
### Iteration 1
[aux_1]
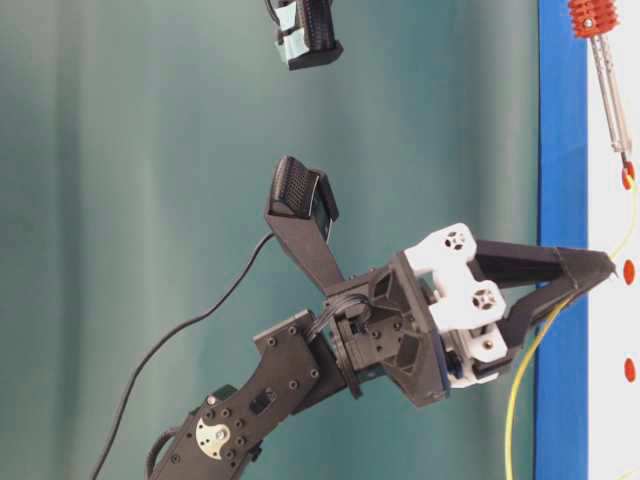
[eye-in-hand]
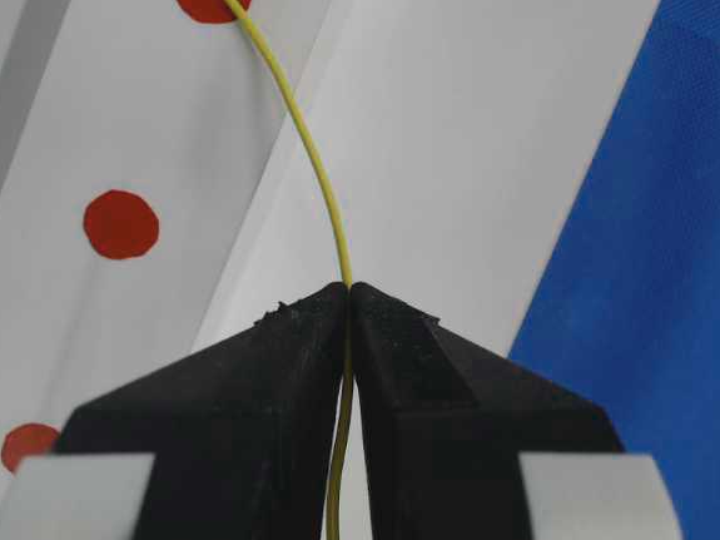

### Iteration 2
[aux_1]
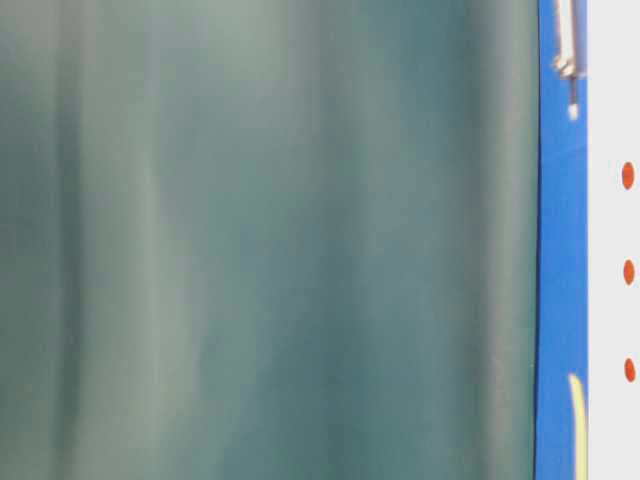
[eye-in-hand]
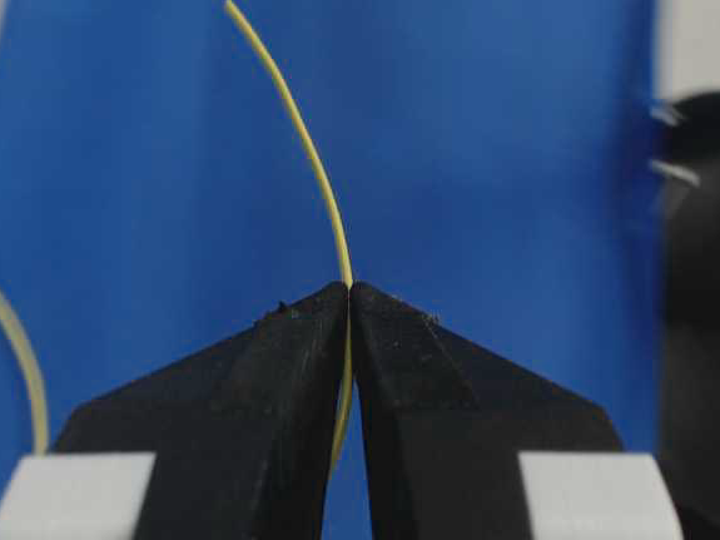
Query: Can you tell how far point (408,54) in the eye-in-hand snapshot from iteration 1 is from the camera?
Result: 8.1 inches.
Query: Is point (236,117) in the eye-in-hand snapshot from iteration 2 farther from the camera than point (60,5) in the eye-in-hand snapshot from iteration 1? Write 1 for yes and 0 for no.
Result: 1
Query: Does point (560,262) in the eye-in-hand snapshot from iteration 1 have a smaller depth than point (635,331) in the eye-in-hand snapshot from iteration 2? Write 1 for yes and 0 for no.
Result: 1
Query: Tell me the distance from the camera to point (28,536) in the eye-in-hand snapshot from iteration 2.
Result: 2.5 inches.
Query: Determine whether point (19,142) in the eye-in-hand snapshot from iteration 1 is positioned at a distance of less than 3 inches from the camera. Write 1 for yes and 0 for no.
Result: 0
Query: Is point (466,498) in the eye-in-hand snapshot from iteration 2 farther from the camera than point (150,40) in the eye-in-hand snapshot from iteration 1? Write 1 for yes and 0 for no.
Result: 0
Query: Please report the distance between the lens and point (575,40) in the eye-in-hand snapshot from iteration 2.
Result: 15.0 inches.
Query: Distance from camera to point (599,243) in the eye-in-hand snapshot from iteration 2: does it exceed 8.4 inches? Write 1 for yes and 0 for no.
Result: 1
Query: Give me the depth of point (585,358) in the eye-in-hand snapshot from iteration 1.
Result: 9.5 inches.
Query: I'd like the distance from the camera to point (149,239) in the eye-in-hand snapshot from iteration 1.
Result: 7.4 inches.
